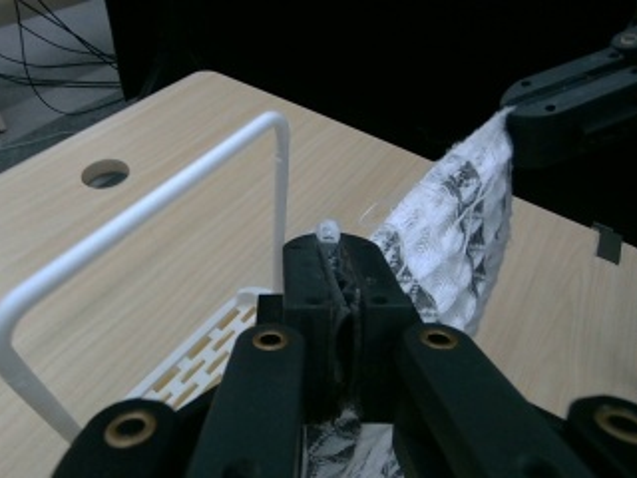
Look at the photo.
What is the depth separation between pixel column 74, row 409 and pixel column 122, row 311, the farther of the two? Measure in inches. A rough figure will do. 2 inches.
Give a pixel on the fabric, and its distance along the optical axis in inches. column 448, row 228, 6 inches
